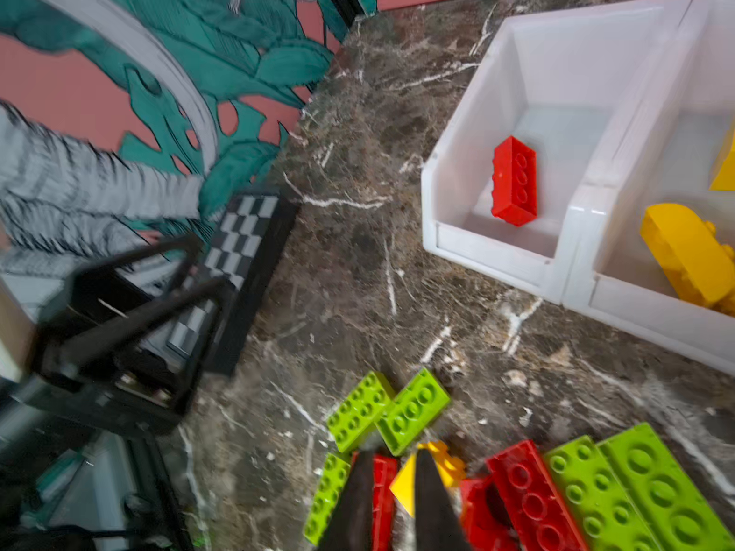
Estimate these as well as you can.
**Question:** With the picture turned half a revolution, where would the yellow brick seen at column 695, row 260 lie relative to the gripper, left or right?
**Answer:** left

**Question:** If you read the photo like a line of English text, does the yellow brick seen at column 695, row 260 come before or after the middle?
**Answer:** after

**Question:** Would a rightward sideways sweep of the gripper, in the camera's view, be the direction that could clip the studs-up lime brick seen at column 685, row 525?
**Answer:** yes

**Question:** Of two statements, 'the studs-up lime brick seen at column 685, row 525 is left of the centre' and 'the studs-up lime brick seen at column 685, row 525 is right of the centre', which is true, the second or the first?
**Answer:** the second

